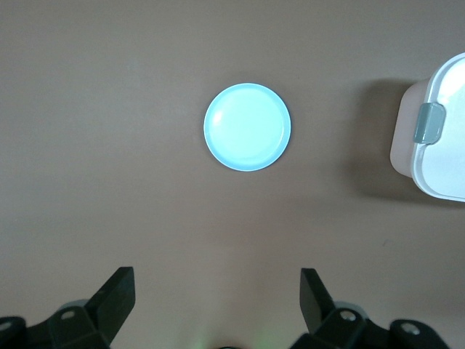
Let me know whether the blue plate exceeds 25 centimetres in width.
nope

